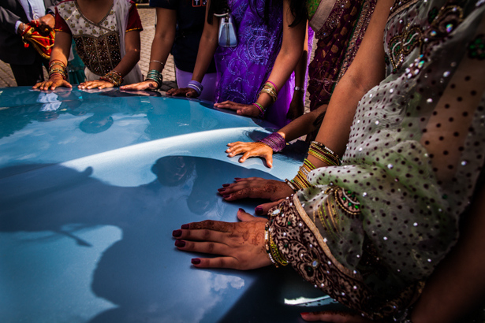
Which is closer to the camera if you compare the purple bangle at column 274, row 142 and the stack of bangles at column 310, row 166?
The stack of bangles
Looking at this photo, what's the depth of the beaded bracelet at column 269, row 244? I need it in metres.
0.399 metres
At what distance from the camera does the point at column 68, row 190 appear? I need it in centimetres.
46.9 centimetres
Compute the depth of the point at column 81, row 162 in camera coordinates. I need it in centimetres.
53.4 centimetres
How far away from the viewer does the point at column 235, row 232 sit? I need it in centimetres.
43.4 centimetres
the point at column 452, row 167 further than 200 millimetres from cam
Yes
